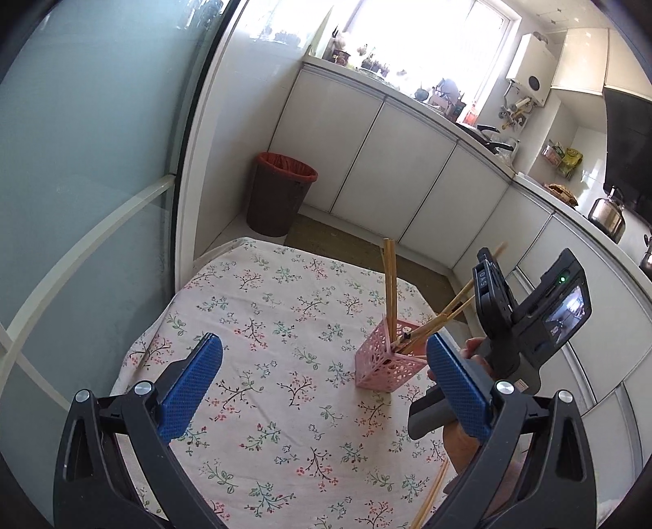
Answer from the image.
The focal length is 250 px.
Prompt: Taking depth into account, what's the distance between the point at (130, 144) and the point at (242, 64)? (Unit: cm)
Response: 45.3

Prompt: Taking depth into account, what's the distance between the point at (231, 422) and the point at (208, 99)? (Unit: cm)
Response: 37.8

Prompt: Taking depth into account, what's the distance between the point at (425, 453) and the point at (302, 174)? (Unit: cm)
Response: 107.3

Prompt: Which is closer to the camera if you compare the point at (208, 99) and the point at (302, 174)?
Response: point at (208, 99)

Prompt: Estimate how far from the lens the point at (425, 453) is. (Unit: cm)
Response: 28.5

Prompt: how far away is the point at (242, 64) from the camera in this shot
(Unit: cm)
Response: 42.2

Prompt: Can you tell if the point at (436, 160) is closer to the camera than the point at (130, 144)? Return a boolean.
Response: False

